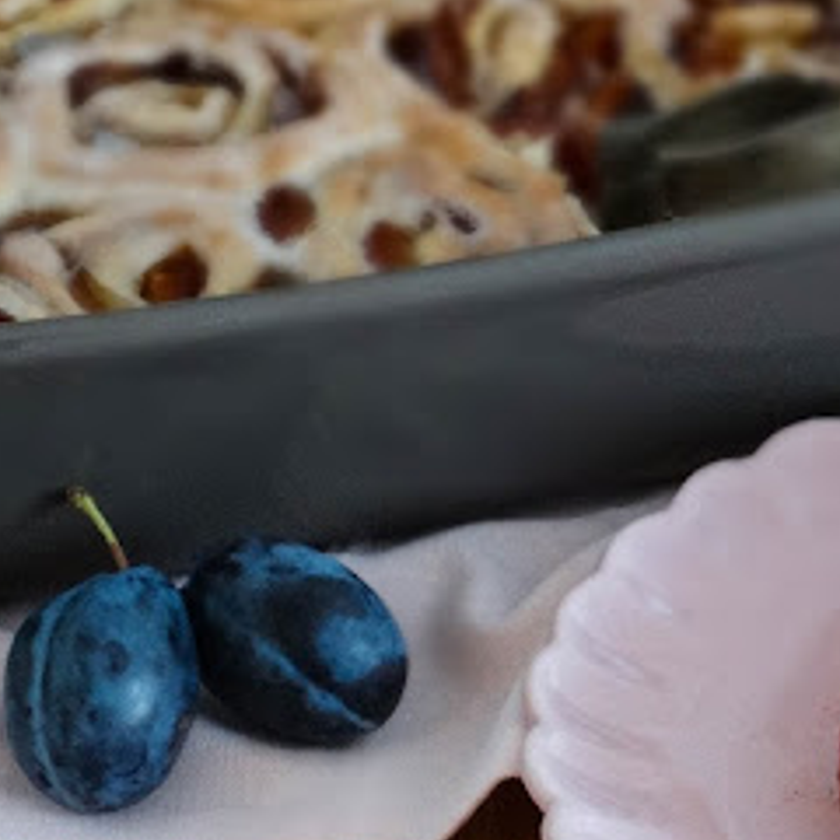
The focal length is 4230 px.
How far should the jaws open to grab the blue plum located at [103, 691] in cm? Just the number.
3.3
